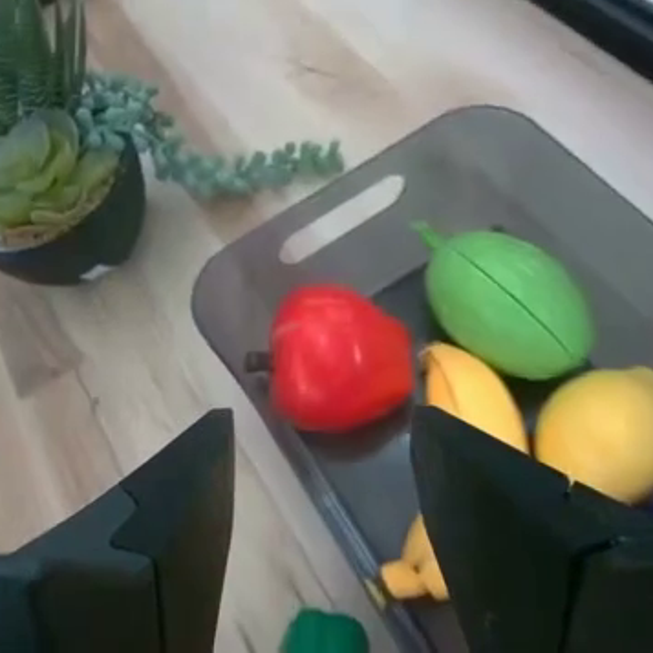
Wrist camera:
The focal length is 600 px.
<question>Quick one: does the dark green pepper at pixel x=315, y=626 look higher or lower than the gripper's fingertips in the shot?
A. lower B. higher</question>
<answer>A. lower</answer>
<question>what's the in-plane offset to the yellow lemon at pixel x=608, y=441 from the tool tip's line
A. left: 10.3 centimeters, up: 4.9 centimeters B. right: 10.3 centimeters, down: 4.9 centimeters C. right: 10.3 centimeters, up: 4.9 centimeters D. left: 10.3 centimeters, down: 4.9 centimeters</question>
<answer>B. right: 10.3 centimeters, down: 4.9 centimeters</answer>
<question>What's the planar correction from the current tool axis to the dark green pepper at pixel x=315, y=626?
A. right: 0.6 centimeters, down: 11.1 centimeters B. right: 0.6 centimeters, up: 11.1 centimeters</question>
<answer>A. right: 0.6 centimeters, down: 11.1 centimeters</answer>
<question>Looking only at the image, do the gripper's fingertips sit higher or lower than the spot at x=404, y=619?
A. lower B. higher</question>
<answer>B. higher</answer>
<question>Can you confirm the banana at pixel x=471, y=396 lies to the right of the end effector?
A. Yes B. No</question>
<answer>A. Yes</answer>
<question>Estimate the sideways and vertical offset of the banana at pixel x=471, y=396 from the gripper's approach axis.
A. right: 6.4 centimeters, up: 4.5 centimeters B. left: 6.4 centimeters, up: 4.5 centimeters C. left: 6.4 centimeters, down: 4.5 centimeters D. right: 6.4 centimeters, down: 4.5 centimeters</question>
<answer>D. right: 6.4 centimeters, down: 4.5 centimeters</answer>
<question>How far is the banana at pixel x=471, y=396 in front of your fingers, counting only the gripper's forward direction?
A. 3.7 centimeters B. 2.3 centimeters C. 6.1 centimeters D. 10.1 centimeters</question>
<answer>D. 10.1 centimeters</answer>
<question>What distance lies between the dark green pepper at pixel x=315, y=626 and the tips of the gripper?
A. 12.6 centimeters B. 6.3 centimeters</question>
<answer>A. 12.6 centimeters</answer>
